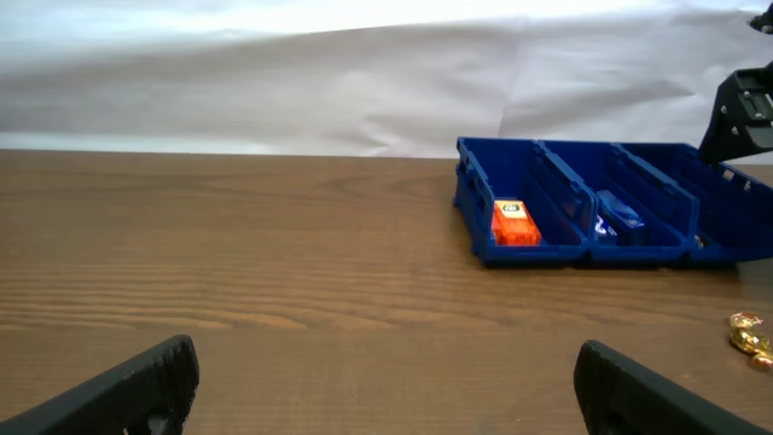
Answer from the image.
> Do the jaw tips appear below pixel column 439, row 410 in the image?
No.
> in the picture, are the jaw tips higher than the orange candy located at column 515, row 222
No.
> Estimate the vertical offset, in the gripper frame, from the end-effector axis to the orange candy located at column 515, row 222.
10.9 centimetres down.
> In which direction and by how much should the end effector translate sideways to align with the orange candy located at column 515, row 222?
12.2 centimetres to the right.
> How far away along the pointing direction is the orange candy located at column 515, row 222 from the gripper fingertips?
Roughly 29.5 centimetres.
